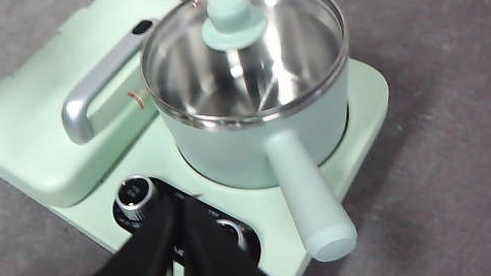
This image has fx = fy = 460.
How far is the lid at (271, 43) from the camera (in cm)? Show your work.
Real span ≈ 15.2 cm
Edges: (145, 80), (342, 23)
Apparent span = √((342 − 145)² + (80 − 23)²) = 205 px
Depth = focal length × real span / apparent span = 460 × 15.2 / 205 = 34.1 cm
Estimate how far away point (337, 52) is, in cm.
33.1
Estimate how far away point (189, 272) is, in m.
0.11
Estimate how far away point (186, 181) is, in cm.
39.5
